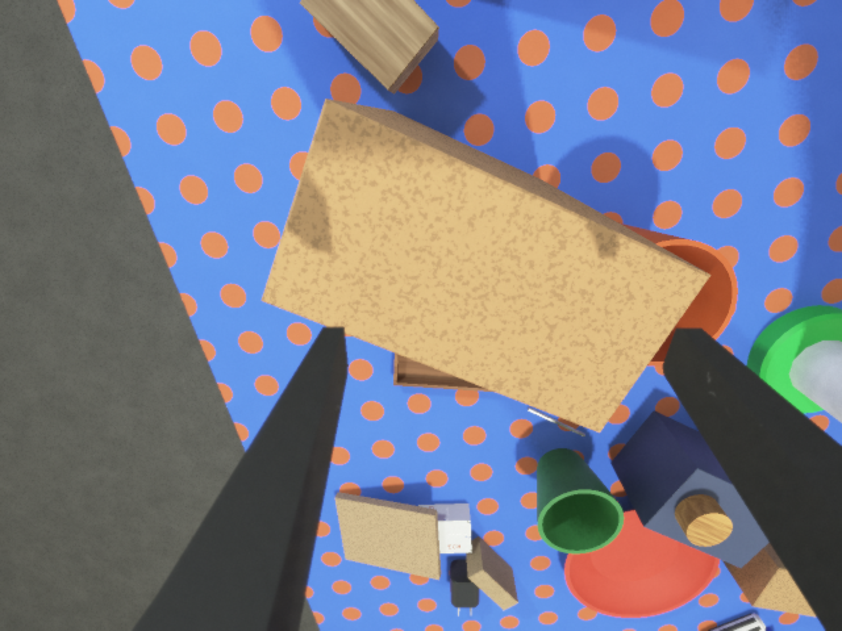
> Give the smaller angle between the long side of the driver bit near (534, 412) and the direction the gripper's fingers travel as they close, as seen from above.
27 deg
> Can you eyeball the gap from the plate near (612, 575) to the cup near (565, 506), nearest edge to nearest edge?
1.3 inches
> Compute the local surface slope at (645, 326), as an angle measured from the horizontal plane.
0 deg
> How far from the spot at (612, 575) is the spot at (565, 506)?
5.3 inches
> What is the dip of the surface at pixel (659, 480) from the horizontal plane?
90 deg
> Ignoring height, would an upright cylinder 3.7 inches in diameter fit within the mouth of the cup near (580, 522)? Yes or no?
No
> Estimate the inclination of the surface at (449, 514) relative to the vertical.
2 deg
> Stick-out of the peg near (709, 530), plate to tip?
0.7 inches
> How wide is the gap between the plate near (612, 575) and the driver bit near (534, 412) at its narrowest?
3.3 inches
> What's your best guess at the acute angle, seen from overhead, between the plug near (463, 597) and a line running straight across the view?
89 deg
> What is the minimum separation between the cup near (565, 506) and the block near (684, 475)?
0.5 inches
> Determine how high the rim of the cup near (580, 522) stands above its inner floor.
2.3 inches
